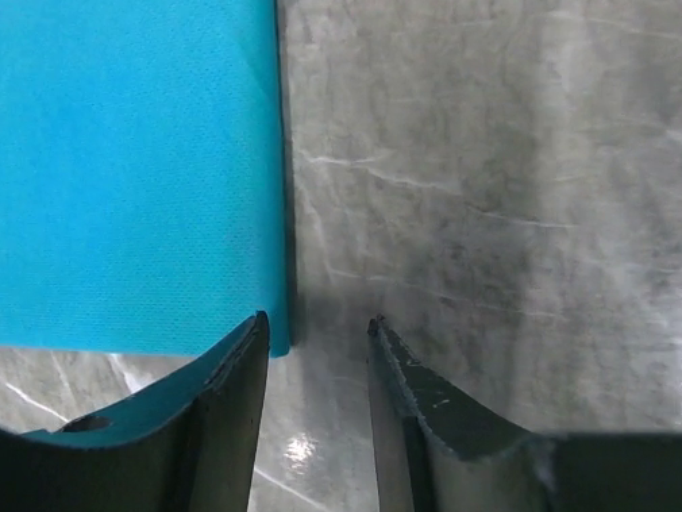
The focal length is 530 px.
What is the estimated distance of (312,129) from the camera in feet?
0.521

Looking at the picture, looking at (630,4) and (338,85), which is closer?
(630,4)

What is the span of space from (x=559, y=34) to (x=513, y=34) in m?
0.011

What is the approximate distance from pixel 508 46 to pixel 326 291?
8.3 cm

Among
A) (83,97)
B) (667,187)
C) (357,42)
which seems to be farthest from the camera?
(83,97)

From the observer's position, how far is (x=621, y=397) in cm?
12.9

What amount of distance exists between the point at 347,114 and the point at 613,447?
0.134 meters

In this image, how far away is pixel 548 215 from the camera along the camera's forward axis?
0.135m

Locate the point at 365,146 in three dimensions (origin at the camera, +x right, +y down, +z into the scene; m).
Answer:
(0.007, -0.031, 0.153)

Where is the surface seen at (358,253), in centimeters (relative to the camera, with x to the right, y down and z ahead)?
(0.5, -0.1, 15.5)

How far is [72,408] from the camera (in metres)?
0.204

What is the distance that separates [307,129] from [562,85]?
0.071m

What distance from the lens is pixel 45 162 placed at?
188 mm

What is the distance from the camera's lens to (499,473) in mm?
40

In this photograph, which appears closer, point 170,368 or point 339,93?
point 339,93

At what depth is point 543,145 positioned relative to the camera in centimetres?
13.4

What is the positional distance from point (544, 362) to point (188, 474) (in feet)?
0.320

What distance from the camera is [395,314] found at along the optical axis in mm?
151

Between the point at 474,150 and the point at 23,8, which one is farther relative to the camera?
the point at 23,8

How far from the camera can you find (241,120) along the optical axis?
0.160 m

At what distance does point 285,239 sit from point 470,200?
57mm

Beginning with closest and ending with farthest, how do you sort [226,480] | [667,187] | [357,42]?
[226,480] → [667,187] → [357,42]

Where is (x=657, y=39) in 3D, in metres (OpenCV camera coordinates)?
(0.074, -0.051, 0.124)
